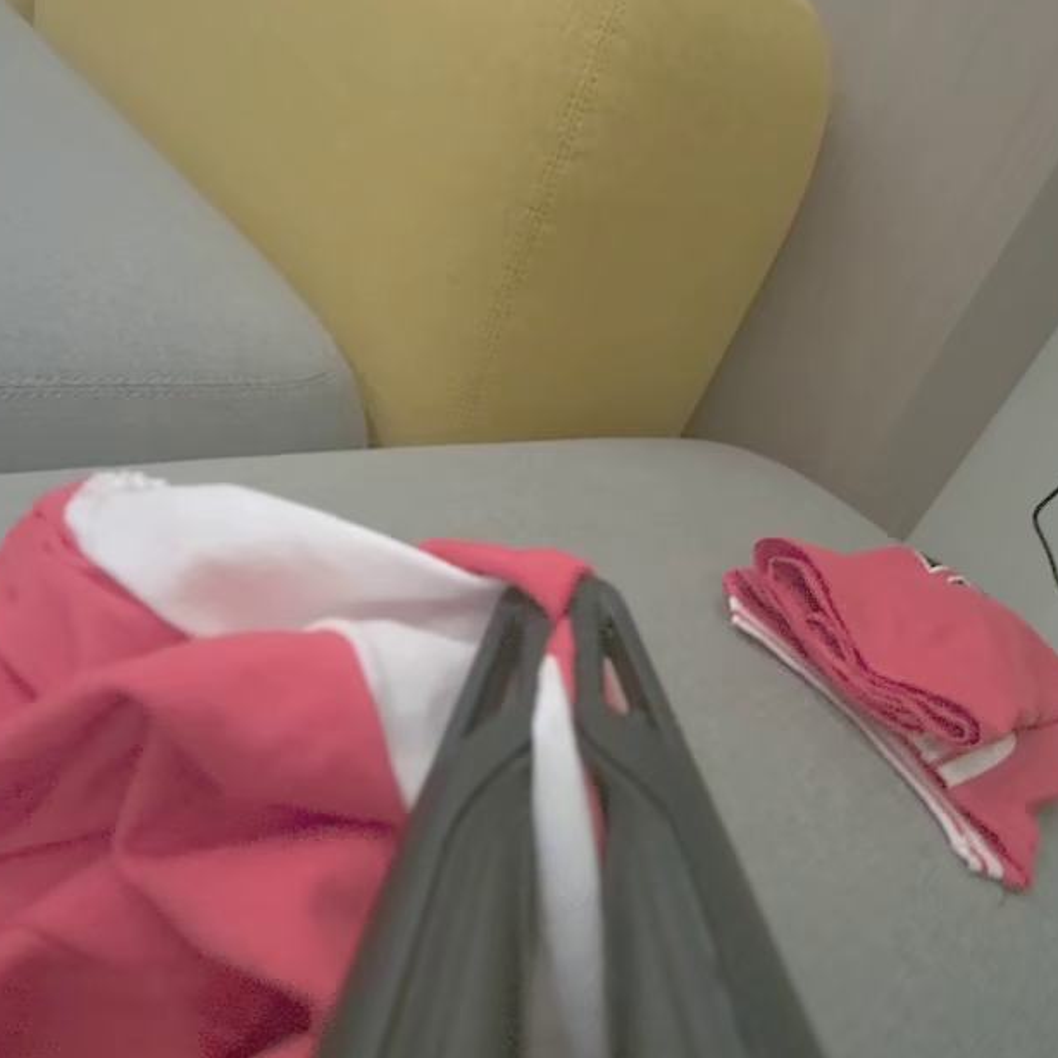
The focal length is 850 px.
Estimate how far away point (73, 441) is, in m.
0.46
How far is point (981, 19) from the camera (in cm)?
61.0
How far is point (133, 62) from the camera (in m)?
0.90
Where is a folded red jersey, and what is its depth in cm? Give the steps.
Position in the image: (919, 667)
Edge pixels: (797, 542), (1056, 800)
Span in the image = √((1056 - 797)² + (800 - 542)²) = 366 px
Real span ≈ 16.1 cm
Depth = focal length · real span / span in the image = 850 · 16.1 / 366 = 37.4 cm
